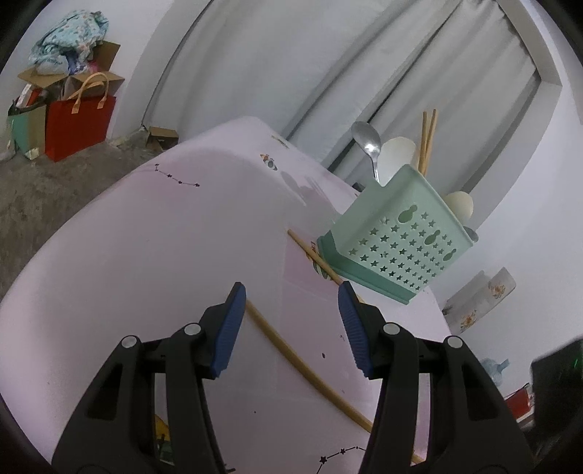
Input: Find a loose chopstick. Give the pixel, then the depth in centimetres.
Output: (292, 357), 13 centimeters
Input: At which pixel can you see the holder, and how far away, in centimetres?
Output: (394, 241), 23 centimeters
Input: depth from camera for the point at (300, 178)
Output: That's 42 centimeters.
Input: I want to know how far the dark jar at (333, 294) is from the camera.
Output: I don't see any dark jar in this image.
Input: Tell me which of the point at (339, 354) and the point at (143, 160) is more distant from the lens.
Output: The point at (143, 160).
